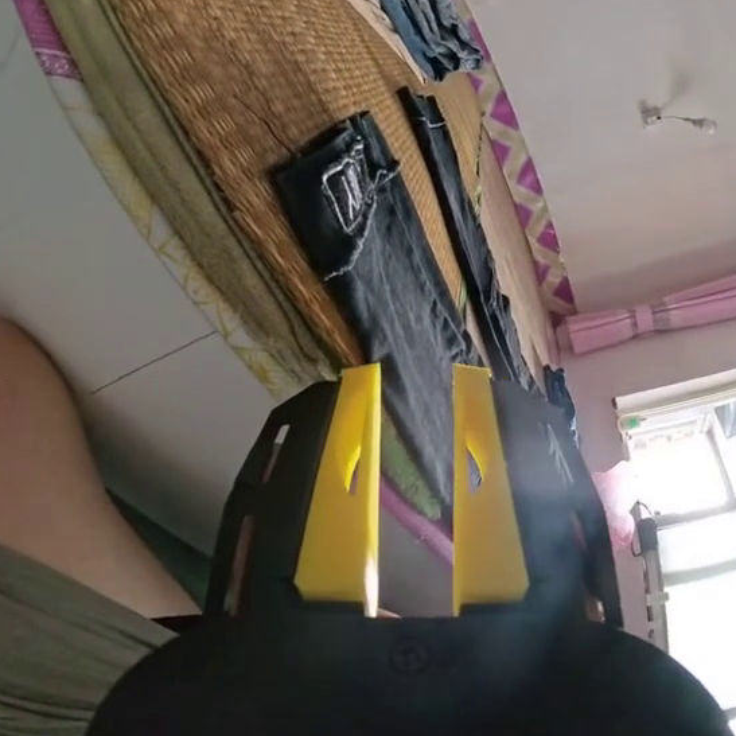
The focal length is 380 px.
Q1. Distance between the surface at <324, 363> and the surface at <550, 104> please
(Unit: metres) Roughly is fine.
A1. 3.3m.

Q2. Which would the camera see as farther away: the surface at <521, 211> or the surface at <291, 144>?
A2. The surface at <521, 211>.

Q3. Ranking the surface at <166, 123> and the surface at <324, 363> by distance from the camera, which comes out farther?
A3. The surface at <324, 363>.

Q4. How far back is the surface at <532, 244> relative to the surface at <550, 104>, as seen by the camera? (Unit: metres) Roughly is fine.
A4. 0.9m.

